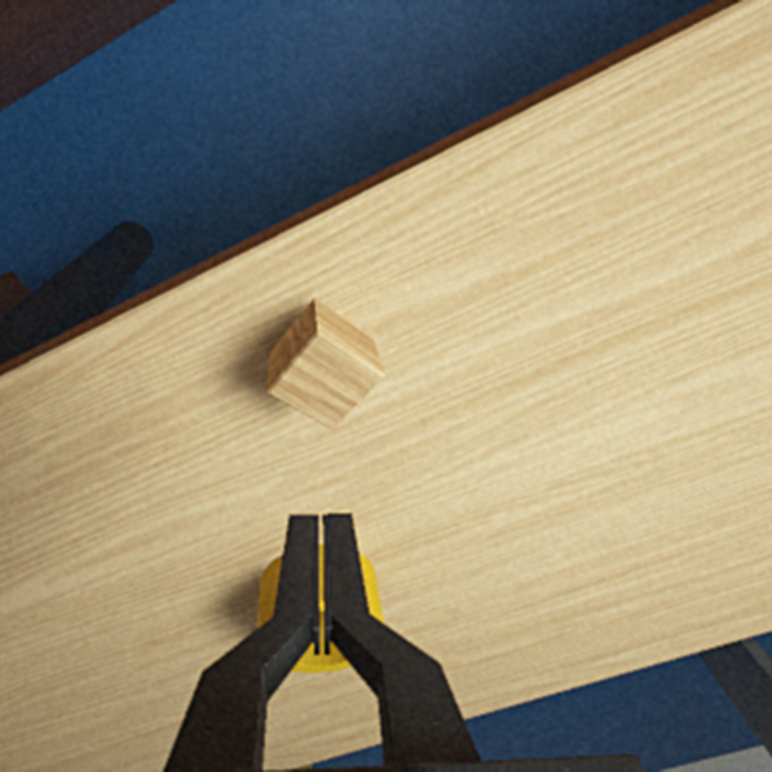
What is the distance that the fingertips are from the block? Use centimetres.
10.8
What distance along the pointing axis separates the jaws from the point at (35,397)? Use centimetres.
14.2
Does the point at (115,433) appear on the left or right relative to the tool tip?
left
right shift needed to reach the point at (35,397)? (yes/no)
No.
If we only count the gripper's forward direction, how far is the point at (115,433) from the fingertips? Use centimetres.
14.4
